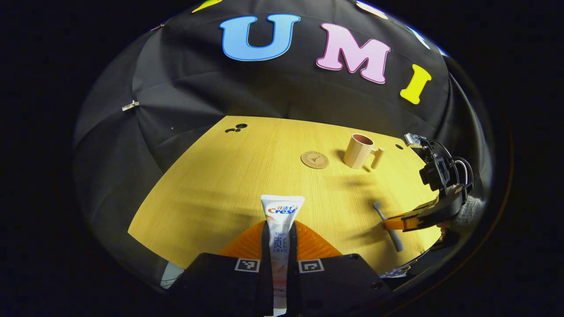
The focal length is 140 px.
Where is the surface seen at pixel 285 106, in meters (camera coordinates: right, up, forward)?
(0.021, 0.311, 0.654)

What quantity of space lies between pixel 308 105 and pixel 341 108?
0.17m

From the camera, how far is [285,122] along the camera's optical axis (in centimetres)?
70.7

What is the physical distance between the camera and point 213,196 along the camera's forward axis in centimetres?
30.1

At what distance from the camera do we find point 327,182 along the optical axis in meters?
0.38

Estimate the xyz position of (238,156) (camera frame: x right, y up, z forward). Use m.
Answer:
(-0.140, 0.021, 0.441)

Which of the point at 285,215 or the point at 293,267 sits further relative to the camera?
the point at 285,215

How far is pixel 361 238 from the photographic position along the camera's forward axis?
231 millimetres

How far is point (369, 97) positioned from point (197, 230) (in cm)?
86.6

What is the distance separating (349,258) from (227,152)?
0.46 m

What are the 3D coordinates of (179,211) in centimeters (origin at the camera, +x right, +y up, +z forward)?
(-23.9, -13.3, 24.9)

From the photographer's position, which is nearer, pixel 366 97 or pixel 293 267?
pixel 293 267

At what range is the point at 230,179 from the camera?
0.35 metres

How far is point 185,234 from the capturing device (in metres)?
0.21

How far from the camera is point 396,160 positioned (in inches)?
20.08

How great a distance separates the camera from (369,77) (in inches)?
17.32

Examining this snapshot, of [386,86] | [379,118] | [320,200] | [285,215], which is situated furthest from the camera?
[379,118]

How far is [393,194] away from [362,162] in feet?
0.55

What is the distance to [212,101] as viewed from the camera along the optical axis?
59.9 cm

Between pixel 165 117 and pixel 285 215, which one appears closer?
pixel 285 215

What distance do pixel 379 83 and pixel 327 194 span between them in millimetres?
641

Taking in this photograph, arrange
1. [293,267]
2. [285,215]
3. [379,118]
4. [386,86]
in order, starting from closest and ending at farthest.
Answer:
[293,267]
[285,215]
[386,86]
[379,118]

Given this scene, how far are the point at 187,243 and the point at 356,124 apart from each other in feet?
2.93
